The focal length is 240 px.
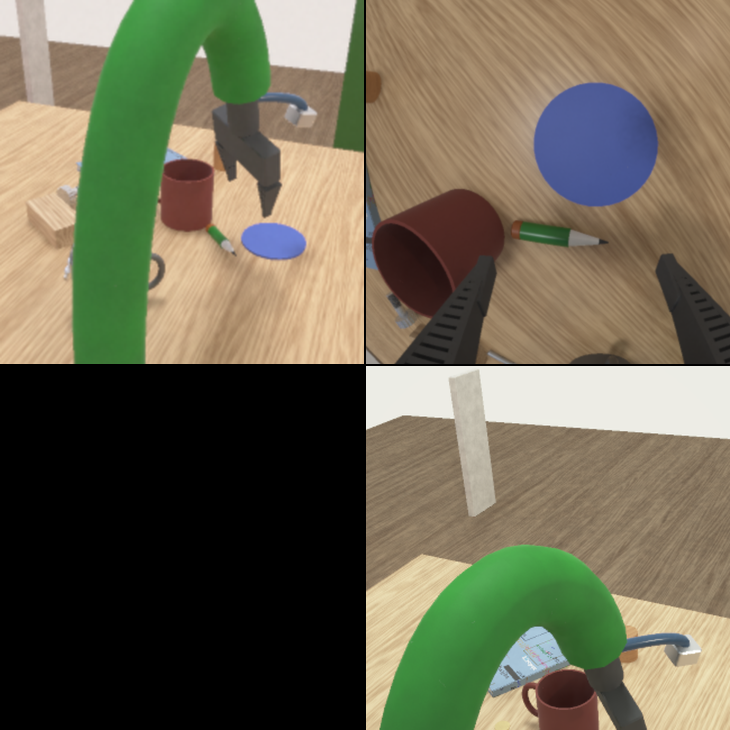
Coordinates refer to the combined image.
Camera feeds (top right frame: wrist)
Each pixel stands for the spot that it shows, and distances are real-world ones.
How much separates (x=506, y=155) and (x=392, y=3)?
0.26 metres

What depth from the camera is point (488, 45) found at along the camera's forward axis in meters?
0.20

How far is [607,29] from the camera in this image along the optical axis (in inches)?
6.83

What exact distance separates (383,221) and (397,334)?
0.39 metres

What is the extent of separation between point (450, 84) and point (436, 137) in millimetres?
56

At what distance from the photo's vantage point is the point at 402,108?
9.24 inches

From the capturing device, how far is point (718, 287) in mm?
200

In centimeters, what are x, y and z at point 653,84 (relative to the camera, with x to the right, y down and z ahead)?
(8.6, -8.0, 17.6)

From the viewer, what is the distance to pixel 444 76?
0.705 ft

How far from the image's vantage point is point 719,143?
0.567ft

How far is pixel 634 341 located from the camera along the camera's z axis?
237 millimetres

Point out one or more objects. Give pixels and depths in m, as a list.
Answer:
- mug (449,236): 0.164 m
- bolt (404,315): 0.291 m
- coaster (595,144): 0.195 m
- marker (551,235): 0.207 m

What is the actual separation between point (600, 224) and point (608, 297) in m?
0.09

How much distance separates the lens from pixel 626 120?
18.4 cm

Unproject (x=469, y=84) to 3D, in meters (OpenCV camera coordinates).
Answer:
(-0.076, -0.092, 0.211)
